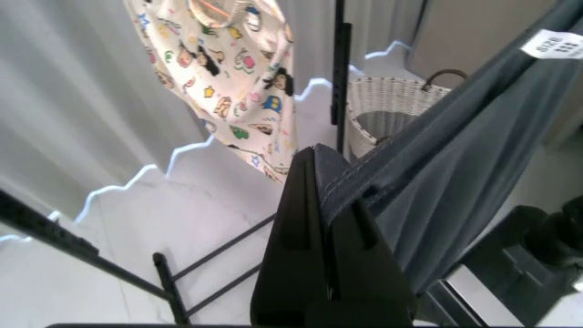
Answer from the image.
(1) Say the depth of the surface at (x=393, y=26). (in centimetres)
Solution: Roughly 167.8 cm.
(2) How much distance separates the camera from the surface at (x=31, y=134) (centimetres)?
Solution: Depth: 101.8 cm.
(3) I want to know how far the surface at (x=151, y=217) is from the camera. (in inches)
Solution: The depth is 48.9 in.
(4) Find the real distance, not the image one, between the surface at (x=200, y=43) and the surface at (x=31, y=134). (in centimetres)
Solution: Straight line: 91.6 cm.
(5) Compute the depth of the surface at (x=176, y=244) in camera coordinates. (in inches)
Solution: The camera is 45.6 in from the surface at (x=176, y=244).
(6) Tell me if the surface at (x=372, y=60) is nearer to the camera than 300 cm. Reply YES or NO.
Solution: YES
